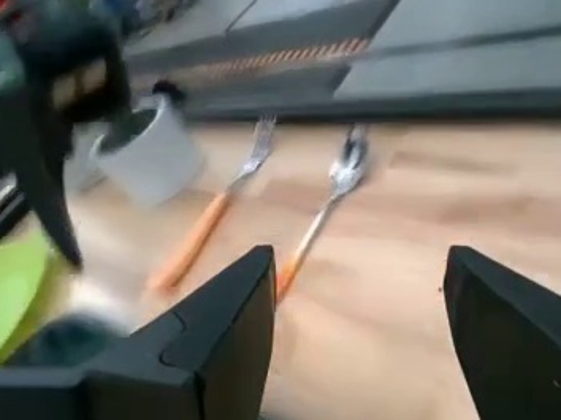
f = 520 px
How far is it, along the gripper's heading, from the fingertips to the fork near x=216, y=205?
353 mm.

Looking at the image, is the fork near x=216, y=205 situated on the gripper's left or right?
Left.

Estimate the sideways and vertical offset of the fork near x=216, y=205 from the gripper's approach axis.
103 mm to the left, then 134 mm down.

